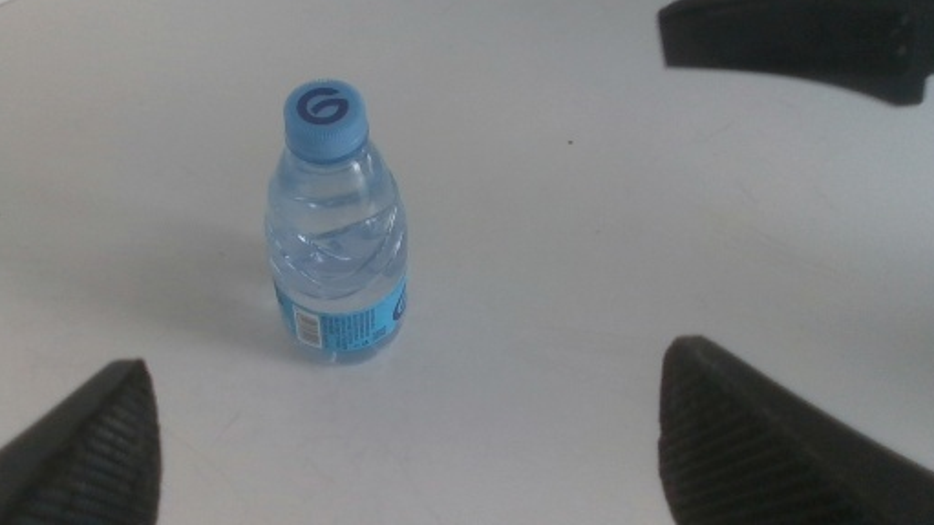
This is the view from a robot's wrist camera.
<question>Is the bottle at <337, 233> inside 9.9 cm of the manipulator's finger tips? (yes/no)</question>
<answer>no</answer>
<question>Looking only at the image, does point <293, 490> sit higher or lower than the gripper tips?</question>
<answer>lower</answer>
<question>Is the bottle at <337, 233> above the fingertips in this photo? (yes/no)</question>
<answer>yes</answer>
